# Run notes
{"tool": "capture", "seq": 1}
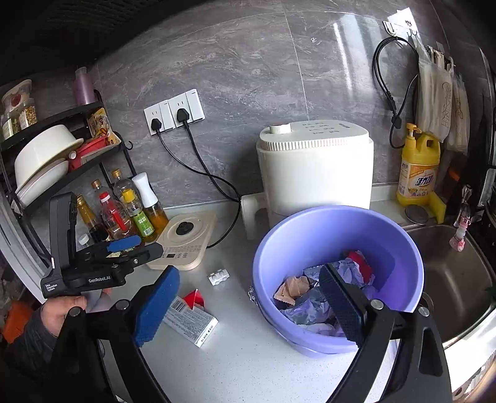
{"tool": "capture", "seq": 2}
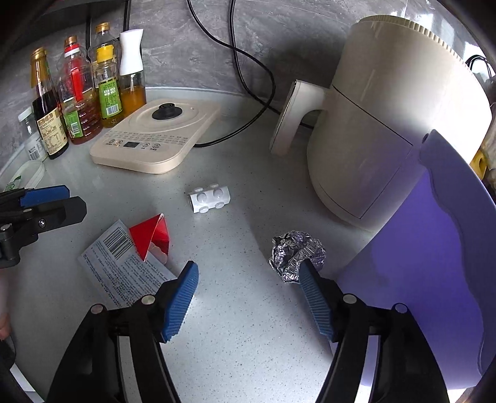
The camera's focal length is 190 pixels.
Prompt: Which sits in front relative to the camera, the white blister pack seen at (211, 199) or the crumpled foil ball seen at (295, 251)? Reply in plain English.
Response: It's the crumpled foil ball.

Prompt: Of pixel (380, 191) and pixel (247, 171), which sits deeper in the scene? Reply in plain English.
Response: Pixel (247, 171), I'd say.

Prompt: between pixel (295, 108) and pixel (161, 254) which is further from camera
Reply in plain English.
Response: Pixel (295, 108), I'd say.

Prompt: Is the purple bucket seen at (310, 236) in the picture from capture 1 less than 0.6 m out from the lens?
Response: yes

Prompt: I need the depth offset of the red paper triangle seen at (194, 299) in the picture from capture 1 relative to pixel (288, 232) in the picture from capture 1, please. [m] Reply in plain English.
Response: By about 0.076 m.

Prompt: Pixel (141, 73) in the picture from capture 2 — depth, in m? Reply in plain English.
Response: 0.269 m from the camera.

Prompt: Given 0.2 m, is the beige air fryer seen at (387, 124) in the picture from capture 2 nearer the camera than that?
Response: yes

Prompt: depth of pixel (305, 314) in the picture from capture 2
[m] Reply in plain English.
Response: That's 0.153 m.

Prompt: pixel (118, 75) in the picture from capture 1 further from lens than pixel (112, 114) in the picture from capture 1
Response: no

